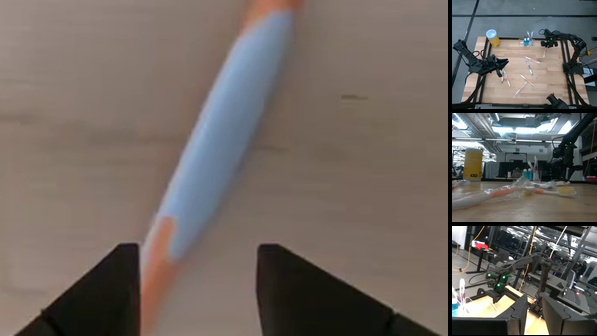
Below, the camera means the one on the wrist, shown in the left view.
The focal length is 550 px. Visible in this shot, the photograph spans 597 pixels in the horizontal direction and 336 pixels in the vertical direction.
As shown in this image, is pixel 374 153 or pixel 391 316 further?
pixel 374 153

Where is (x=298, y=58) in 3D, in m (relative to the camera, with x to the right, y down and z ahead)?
(0.015, -0.023, 0.121)

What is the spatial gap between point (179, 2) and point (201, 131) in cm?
2.8

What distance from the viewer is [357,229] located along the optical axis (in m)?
0.135

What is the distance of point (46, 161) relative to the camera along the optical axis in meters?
0.129

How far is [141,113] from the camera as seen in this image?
125mm

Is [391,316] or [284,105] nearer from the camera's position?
[391,316]

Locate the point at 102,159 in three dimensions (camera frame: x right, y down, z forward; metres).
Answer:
(-0.029, -0.002, 0.129)

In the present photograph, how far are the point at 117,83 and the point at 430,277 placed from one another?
8.9 centimetres

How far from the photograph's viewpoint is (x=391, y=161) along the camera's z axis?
0.129 m

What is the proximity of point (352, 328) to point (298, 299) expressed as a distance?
0.046 feet

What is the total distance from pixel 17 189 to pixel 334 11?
0.084 meters

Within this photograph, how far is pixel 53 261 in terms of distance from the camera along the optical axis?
0.139m

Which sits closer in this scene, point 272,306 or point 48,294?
point 272,306

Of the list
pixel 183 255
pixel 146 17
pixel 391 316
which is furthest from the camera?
pixel 183 255

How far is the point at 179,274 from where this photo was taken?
141 mm

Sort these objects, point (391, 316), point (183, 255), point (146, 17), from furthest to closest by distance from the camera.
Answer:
1. point (183, 255)
2. point (146, 17)
3. point (391, 316)

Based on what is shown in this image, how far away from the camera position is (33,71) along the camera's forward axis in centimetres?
12.1

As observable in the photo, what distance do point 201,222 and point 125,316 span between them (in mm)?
59

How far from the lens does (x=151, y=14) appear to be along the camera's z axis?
0.384 feet

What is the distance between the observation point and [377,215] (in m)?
0.134

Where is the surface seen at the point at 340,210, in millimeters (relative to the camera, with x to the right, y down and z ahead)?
(27, 10, 134)

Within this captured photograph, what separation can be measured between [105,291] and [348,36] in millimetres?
74
